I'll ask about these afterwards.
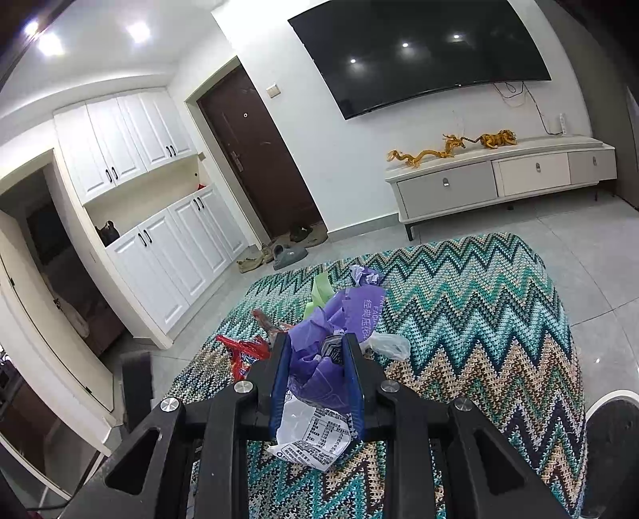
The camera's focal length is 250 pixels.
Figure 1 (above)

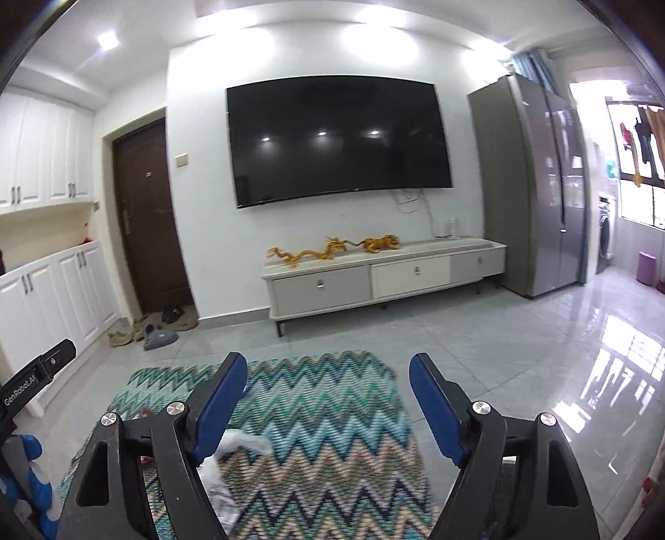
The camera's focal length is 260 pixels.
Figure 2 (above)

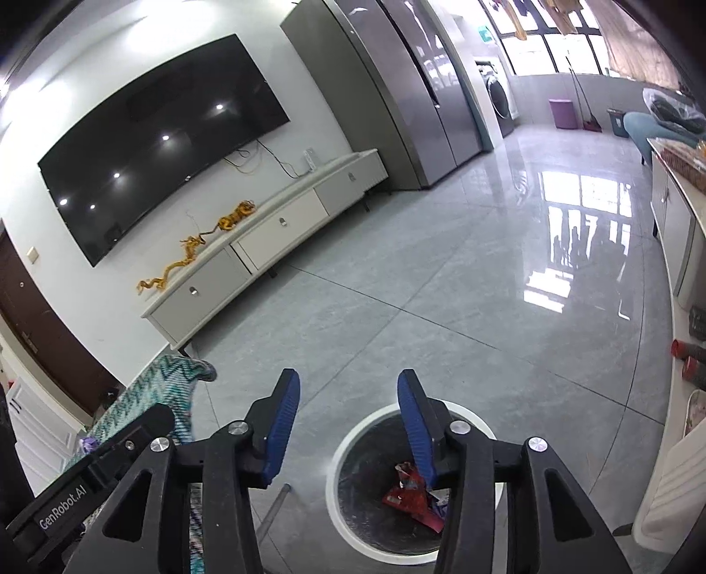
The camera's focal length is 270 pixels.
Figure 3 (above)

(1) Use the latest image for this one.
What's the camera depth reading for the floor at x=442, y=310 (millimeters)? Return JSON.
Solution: {"answer_mm": 878}
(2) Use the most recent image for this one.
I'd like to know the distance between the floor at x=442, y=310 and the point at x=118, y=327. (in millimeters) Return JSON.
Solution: {"answer_mm": 1850}
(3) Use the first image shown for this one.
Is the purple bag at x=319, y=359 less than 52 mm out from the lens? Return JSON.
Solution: {"answer": false}
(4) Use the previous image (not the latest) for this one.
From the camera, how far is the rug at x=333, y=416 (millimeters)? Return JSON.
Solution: {"answer_mm": 355}
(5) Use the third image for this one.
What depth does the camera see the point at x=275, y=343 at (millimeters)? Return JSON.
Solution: {"answer_mm": 1140}
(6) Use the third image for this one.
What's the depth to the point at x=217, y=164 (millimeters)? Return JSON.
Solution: {"answer_mm": 1390}
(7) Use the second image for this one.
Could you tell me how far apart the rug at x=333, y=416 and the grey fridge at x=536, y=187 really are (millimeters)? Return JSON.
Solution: {"answer_mm": 1893}
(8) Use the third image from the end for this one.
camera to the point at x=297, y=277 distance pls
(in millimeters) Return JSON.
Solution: {"answer_mm": 527}
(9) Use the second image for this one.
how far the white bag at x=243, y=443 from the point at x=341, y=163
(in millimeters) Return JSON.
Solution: {"answer_mm": 1630}
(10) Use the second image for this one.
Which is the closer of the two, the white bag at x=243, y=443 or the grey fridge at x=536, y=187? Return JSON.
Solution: {"answer": "white bag"}
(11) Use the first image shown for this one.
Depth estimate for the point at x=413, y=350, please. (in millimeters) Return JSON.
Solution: {"answer_mm": 245}
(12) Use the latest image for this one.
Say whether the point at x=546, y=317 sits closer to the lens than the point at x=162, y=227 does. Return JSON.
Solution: {"answer": true}
